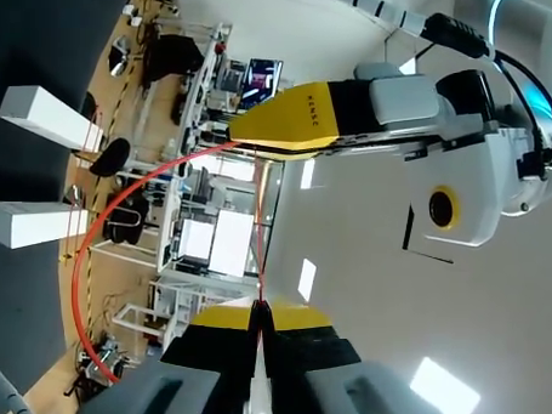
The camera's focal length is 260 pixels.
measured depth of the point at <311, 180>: 189.4 inches
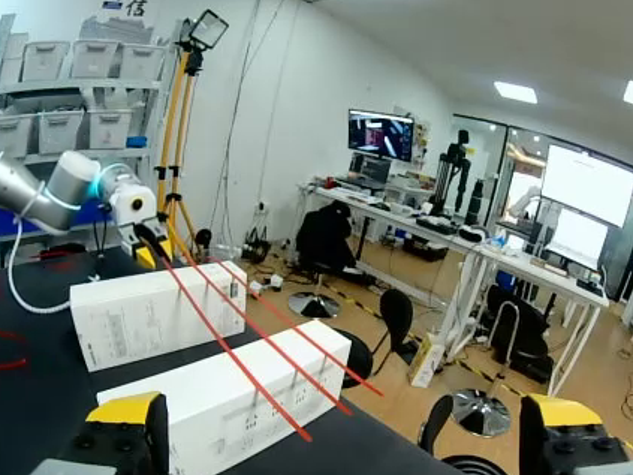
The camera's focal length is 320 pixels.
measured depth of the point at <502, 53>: 102.5 inches
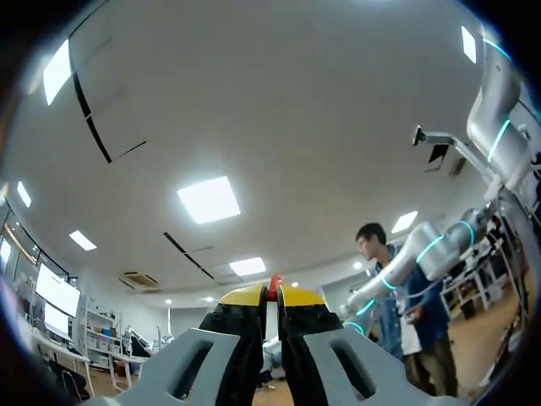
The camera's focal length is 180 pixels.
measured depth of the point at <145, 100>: 38.9 inches
